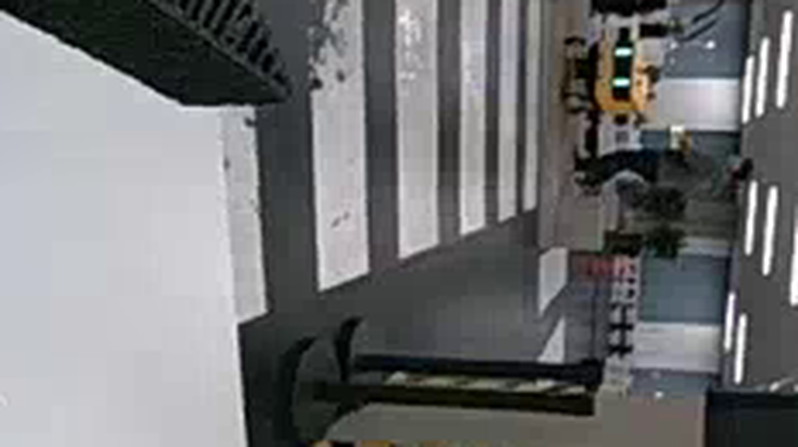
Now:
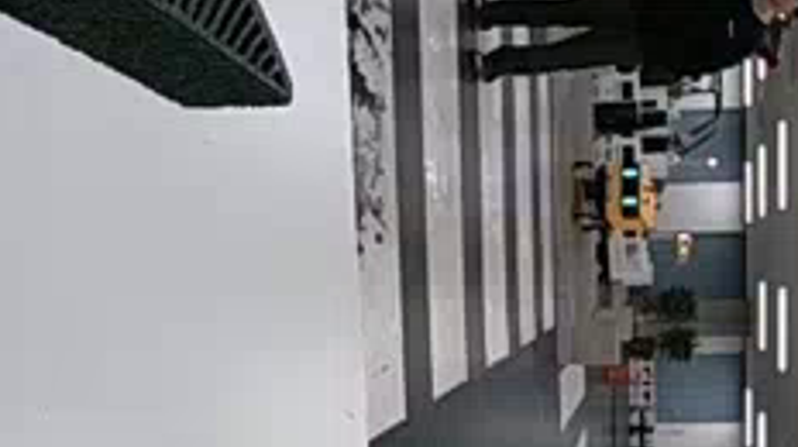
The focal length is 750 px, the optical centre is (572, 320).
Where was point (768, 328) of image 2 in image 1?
[756, 229]
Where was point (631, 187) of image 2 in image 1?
[623, 67]
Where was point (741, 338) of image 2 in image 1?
[728, 242]
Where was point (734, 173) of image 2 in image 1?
[734, 69]
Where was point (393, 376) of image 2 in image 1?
[354, 229]
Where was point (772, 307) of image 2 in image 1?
[761, 208]
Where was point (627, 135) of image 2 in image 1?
[625, 16]
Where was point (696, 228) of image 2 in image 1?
[691, 125]
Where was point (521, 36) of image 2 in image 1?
out of view
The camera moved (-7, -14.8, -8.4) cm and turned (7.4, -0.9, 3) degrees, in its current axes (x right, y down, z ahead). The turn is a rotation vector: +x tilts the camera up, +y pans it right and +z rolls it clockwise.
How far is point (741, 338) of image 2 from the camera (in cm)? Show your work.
Same point in image 1: (728, 242)
Lens distortion: small
With the camera's turn undone = (728, 242) rotated by (-7.4, 0.9, -3) degrees = (738, 331)
Shift in y = 331 - 338 = -7 px, too small to triangulate
Depth by eye: about 1004.3 cm
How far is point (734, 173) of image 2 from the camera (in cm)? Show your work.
Same point in image 1: (734, 69)
Lens distortion: small
With the camera's turn undone = (734, 69) rotated by (-7.4, 0.9, -3) degrees = (730, 164)
Shift in y = 164 - 173 = -9 px, too small to triangulate
Depth by eye: about 953.7 cm
